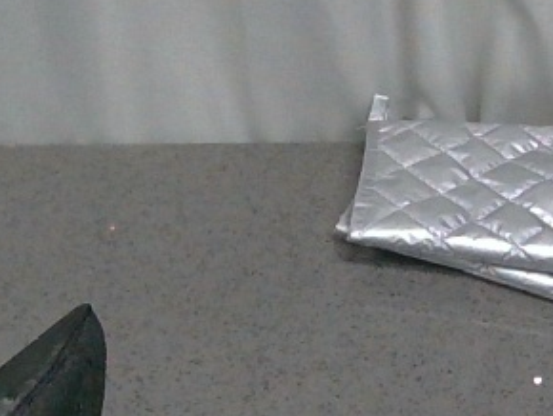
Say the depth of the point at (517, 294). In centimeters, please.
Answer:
Along the camera's viewing axis, the point at (517, 294) is 47.4 cm out.
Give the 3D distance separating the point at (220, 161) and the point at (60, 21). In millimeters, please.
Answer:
The point at (60, 21) lies at a distance from the point at (220, 161) of about 157 mm.
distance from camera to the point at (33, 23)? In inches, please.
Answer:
From the viewpoint of this photo, the point at (33, 23) is 22.6 in away.
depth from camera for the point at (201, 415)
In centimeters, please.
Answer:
The distance from the camera to the point at (201, 415) is 40.8 cm.
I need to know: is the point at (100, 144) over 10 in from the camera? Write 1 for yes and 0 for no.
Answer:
1
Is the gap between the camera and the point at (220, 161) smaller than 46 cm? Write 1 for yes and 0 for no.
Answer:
0
